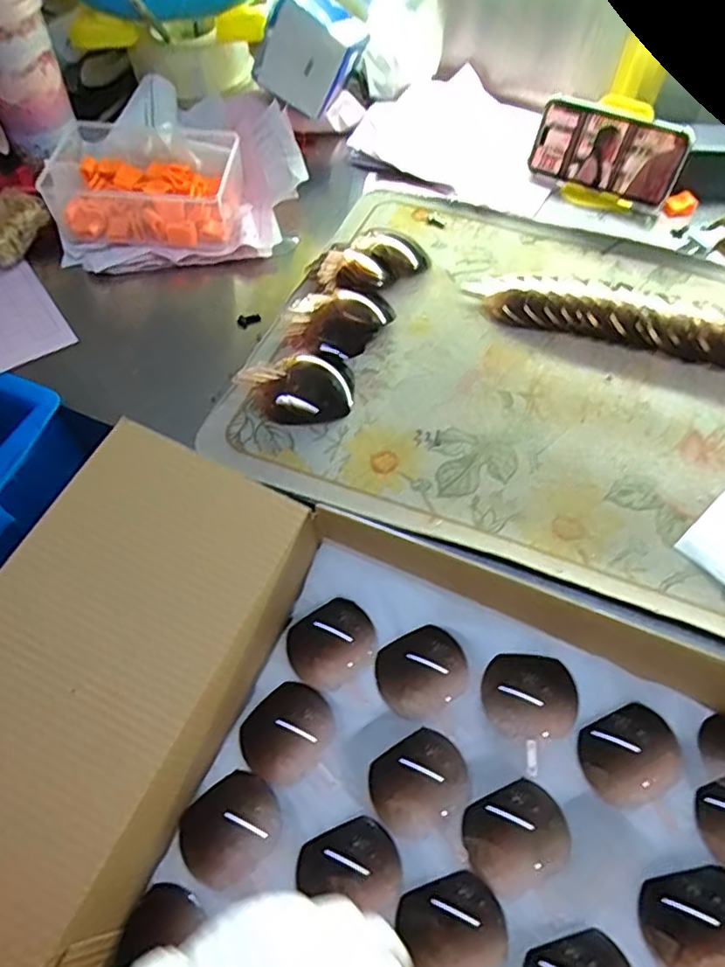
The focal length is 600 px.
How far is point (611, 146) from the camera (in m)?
0.646
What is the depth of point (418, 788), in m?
0.412
